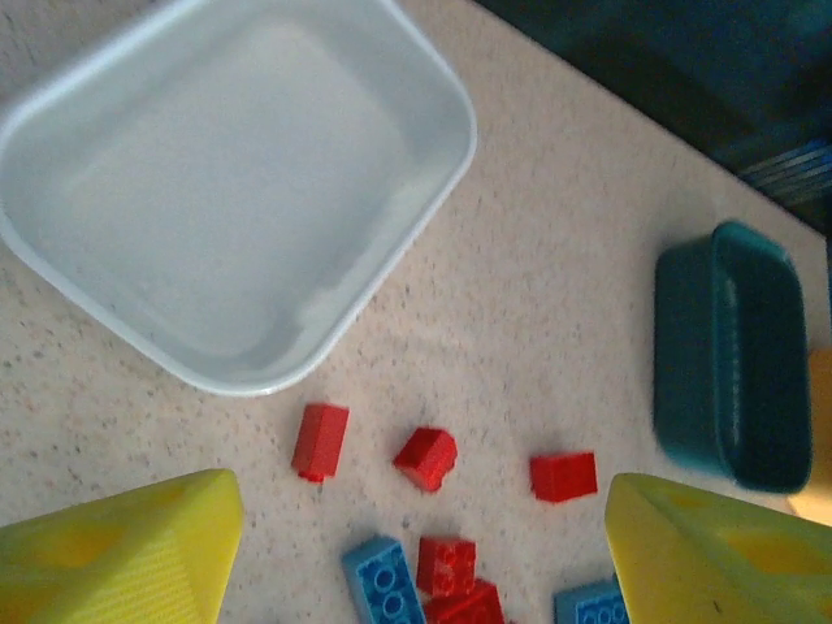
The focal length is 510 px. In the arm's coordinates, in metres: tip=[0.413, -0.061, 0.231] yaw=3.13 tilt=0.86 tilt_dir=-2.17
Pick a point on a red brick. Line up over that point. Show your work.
Red brick: pixel (320, 441)
Spot straight below the gripper: (208, 446)
Error right in the image ~ 0.053 m
Error up in the image ~ 0.004 m
Image right, in the arm's axes = (cos(yaw), sin(yaw)) = (cos(3.13), sin(3.13)) = (-1.000, 0.012)
Image up, in the arm's axes = (-sin(yaw), cos(yaw)) = (-0.012, -1.000)
Move = error right * image right + error up * image up = 0.053 * (-1.000, 0.012) + 0.004 * (-0.012, -1.000) = (-0.053, -0.003) m
Goal = tip + move = (0.413, -0.061) + (-0.053, -0.003) = (0.360, -0.064) m
Length of the move = sqrt((-0.053)**2 + (-0.003)**2) = 0.053 m
Lined up before moving (within 0.02 m)? 0.053 >= 0.02, so no
